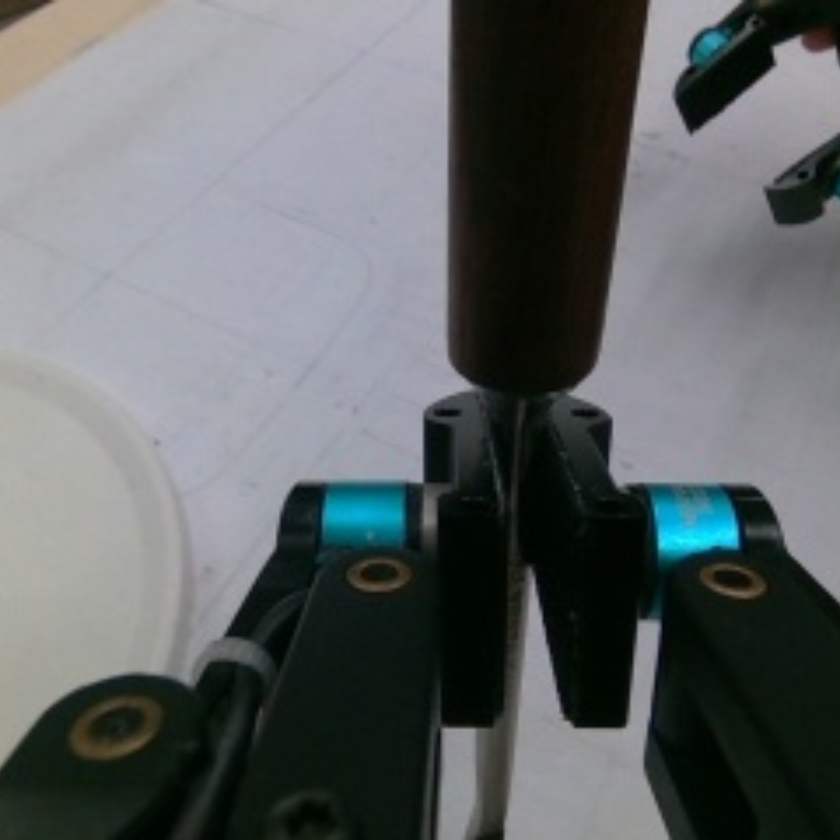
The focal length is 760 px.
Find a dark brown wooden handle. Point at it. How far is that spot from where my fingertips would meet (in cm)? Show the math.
Where the fingertips would meet: at (502, 470), depth ≈ 11.4 cm
Dark brown wooden handle: at (547, 54), depth ≈ 6.8 cm
Ahead = object depth - fingertip depth = 6.8 - 11.4 = -4.6 cm
Right of the fingertips ≈ 0.0 cm
Down from the fingertips ≈ -4.0 cm
Distance = √(ahead² + right² + down²) = √((-4.6)² + 0.0² + (-4.0)²) = 6.1 cm
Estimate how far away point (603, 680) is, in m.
0.078
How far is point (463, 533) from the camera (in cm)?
7.6
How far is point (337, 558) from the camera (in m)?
0.071
